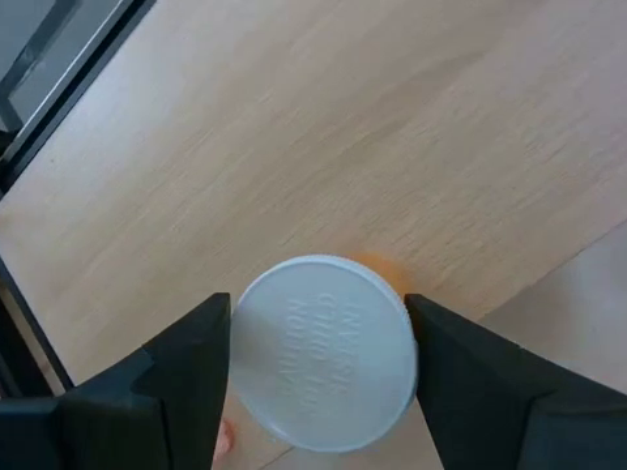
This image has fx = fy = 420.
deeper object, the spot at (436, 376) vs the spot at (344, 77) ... the spot at (344, 77)
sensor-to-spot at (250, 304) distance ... 0.100 meters
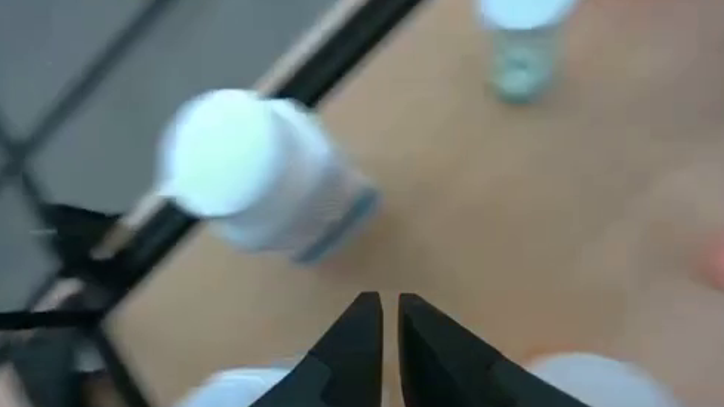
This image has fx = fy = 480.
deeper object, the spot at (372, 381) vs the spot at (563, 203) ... the spot at (563, 203)
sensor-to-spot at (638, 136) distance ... 0.186 meters
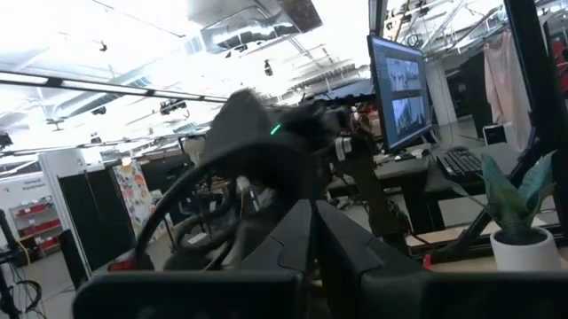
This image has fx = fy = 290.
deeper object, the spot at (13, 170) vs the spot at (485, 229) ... the spot at (13, 170)
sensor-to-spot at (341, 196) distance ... 1.265 meters
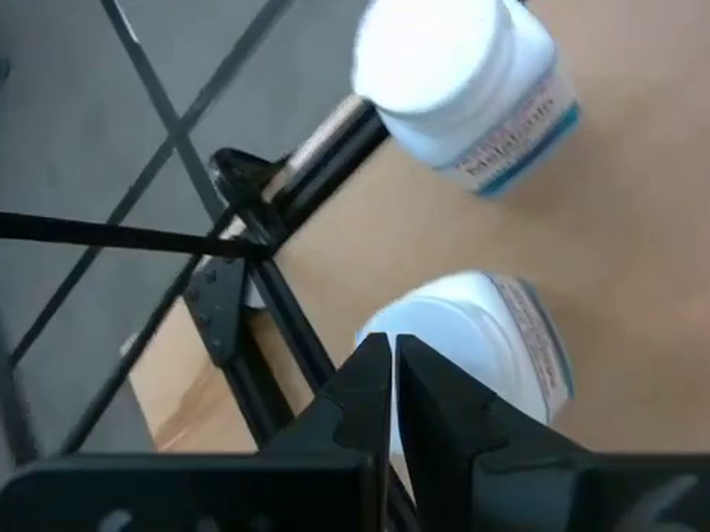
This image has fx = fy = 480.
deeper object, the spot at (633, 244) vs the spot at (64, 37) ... the spot at (64, 37)
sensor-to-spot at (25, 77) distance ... 2.186 meters
